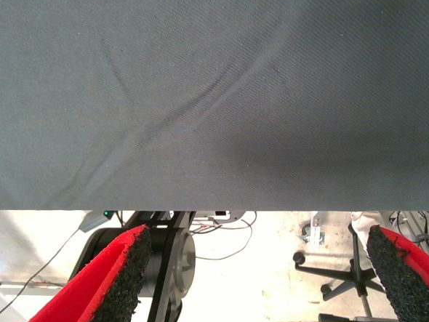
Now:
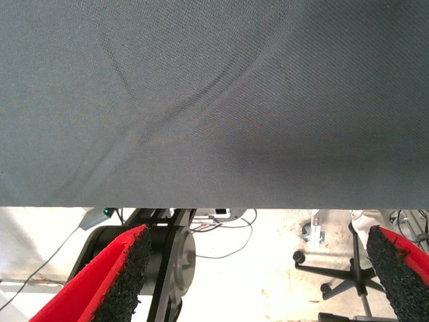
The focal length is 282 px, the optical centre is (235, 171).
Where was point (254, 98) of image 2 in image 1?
[251, 102]
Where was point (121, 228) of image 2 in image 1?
[121, 230]
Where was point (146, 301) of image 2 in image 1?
[146, 302]
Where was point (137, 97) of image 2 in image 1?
[136, 101]
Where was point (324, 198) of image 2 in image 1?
[324, 200]
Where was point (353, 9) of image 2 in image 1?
[347, 15]
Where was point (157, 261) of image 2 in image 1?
[157, 262]
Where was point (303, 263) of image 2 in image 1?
[303, 264]
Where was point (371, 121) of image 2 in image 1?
[368, 124]
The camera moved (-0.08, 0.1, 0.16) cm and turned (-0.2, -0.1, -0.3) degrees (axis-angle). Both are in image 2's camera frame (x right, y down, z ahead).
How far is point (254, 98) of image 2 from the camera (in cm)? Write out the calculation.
Match in image 1: (251, 102)
Lens distortion: small
Without the rotation = (251, 102) rotated by (0.2, 0.1, 0.3) degrees = (252, 101)
Disparity in y = 101 - 98 = 3 px, too small to triangulate
Depth by eye ≈ 13.4 cm
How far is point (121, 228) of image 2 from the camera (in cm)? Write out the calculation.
Match in image 1: (121, 230)
Lens distortion: small
Without the rotation = (121, 230) rotated by (0.2, 0.1, 0.3) degrees = (121, 228)
Disparity in x = 121 - 121 = 0 px, too small to triangulate
Depth by eye ≈ 48.1 cm
